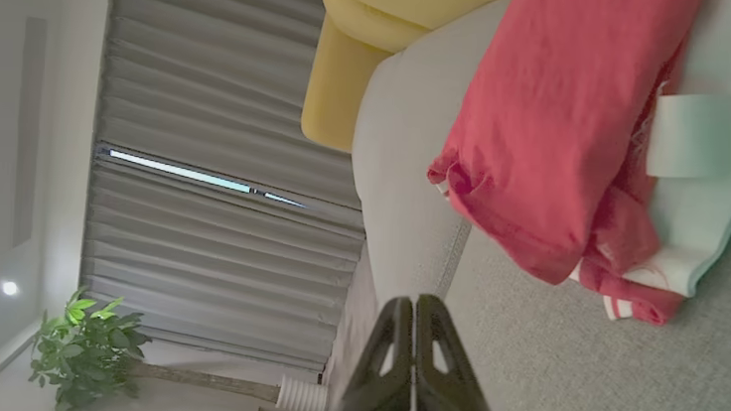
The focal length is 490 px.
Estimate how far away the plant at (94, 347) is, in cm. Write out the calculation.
Real size ≈ 73.8 cm
Edge pixels: (31, 375), (138, 329)
Apparent size = √((138 - 31)² + (375 - 329)²) = 116 px
Depth = focal length × real size / apparent size = 490 × 73.8 / 116 = 311.7 cm
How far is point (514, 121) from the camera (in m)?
0.197
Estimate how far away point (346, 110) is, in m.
2.709
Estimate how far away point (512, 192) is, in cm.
20.5
